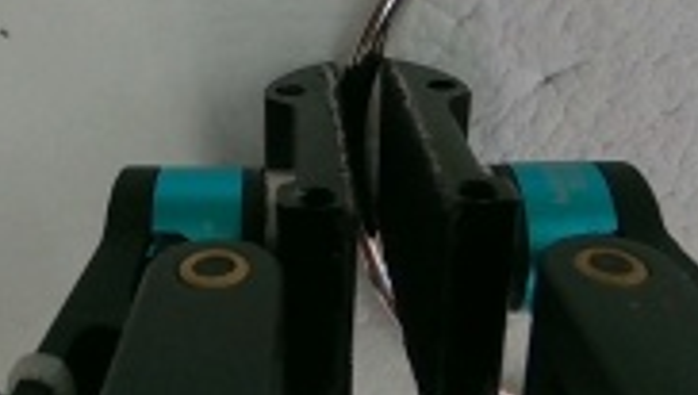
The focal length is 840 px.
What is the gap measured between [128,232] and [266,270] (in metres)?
0.016

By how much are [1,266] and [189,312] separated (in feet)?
0.197

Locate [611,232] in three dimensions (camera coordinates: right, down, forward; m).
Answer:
(0.022, 0.003, 0.074)

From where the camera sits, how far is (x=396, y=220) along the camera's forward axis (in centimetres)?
8.7

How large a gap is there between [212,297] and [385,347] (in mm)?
60

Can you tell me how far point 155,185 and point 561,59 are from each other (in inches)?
2.20

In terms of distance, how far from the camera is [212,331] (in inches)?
2.36

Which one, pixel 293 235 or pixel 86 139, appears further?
pixel 86 139

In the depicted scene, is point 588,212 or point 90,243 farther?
point 90,243

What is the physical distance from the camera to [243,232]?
75mm

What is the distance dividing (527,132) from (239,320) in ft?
0.196

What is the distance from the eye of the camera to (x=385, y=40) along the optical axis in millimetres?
103

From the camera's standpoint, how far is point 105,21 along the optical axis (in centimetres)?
9.9

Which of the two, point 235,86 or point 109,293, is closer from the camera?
point 109,293

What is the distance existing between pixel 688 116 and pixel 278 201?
0.212 ft

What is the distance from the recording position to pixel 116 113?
103 millimetres

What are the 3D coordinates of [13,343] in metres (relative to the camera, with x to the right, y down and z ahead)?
(-0.047, 0.020, 0.114)

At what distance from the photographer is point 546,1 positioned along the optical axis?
103 millimetres

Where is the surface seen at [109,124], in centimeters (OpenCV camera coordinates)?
(-3.1, -0.9, 10.4)

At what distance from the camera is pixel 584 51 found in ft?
0.348

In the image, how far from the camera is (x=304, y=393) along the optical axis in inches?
2.99
